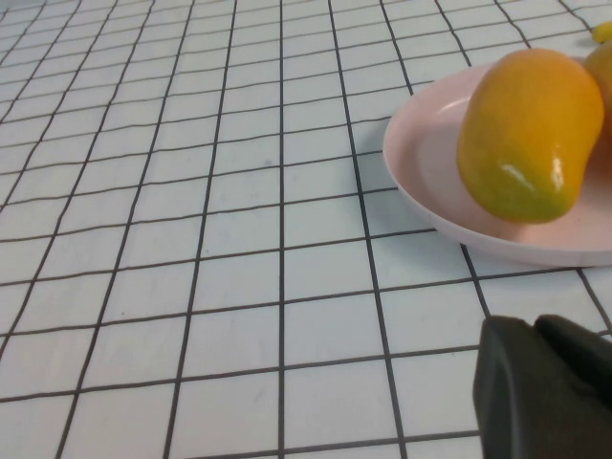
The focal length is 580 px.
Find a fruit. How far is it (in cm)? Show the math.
Pixel: (531, 134)
Opposite edges: (465, 113), (589, 156)
Size in pixels = √((589 - 465)² + (156 - 113)²) = 131 px
Real size ≈ 6.2 cm
Distance from the camera = focal length × real size / size in pixels = 580 × 6.2 / 131 = 27.5 cm
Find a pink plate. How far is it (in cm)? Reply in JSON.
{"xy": [430, 183], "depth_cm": 33.1}
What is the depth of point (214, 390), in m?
0.256
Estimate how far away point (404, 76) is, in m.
0.434
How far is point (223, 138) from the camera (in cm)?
41.5
